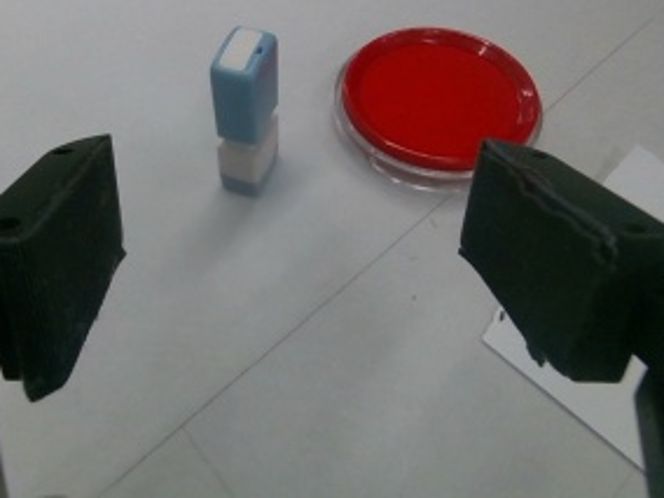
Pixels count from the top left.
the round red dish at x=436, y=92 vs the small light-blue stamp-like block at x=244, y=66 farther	the round red dish
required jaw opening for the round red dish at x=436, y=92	76 millimetres
